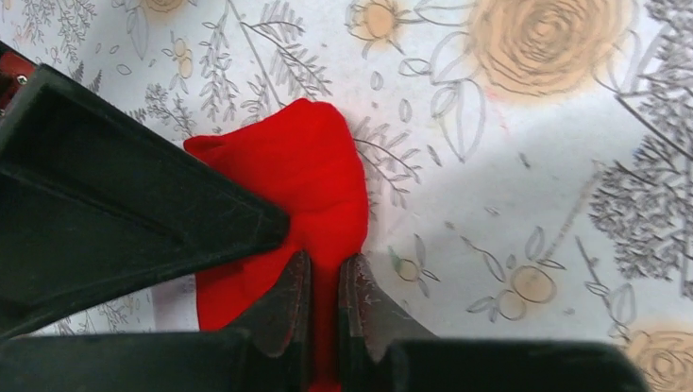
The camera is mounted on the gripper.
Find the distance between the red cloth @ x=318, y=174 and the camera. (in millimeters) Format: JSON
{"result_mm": 140}
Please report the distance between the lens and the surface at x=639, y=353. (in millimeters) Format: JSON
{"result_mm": 116}
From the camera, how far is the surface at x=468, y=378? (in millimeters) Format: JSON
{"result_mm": 31}
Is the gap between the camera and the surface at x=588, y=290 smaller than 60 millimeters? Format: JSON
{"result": false}
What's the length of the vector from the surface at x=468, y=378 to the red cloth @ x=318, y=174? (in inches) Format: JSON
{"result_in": 4}
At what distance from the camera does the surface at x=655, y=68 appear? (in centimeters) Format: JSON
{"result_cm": 11}
